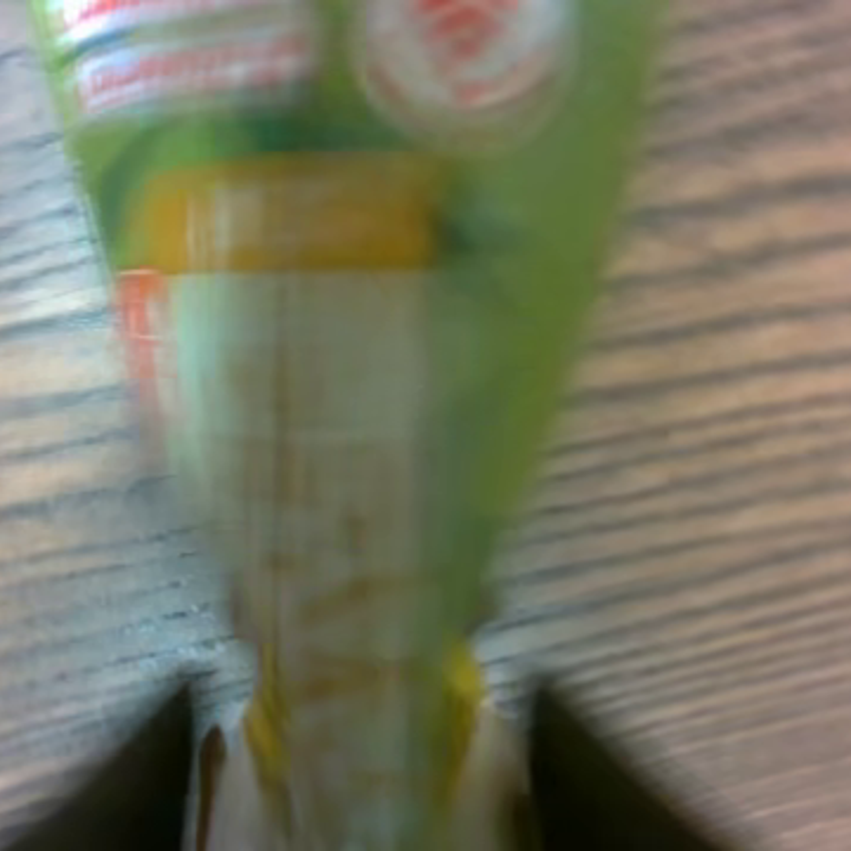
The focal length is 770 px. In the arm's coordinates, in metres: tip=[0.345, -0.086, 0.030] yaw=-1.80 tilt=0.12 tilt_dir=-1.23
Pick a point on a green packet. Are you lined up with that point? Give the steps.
Green packet: at (353, 161)
Going straight down, the gripper lands at: (337, 550)
Error right in the picture ≈ 0.002 m
Error up in the picture ≈ 0.062 m
Picture right, in the arm's axes = (cos(yaw), sin(yaw)) = (cos(-1.80), sin(-1.80)) = (-0.227, -0.974)
Picture up, in the arm's axes = (-sin(yaw), cos(yaw)) = (0.974, -0.227)
Move = error right * picture right + error up * picture up = 0.002 * (-0.227, -0.974) + 0.062 * (0.974, -0.227) = (0.060, -0.016) m
Target = tip + move = (0.345, -0.086) + (0.060, -0.016) = (0.405, -0.102) m
Length of the move = sqrt(0.060^2 + (-0.016)^2) = 0.062 m
Lined up (within 0.02 m)? 0.062 >= 0.02, so no
